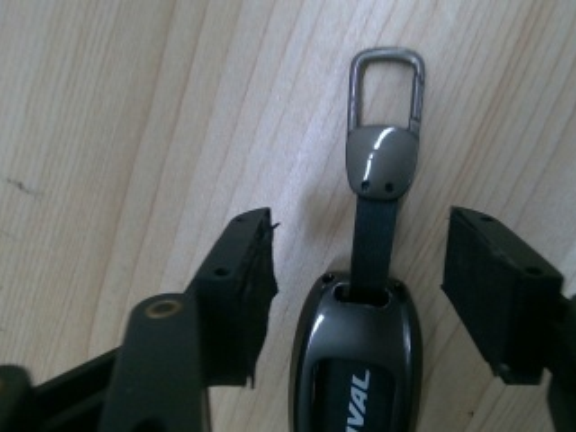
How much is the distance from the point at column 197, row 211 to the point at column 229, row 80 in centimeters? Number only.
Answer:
4.5
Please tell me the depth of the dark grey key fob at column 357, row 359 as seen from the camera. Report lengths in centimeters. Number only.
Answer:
11.9
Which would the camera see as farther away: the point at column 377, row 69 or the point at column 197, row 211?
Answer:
point at column 197, row 211
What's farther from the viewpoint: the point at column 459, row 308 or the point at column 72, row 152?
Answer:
point at column 72, row 152
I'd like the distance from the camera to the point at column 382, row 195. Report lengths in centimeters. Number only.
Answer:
11.2
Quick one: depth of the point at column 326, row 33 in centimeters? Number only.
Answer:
11.5
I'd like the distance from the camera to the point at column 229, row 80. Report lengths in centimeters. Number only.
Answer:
12.6
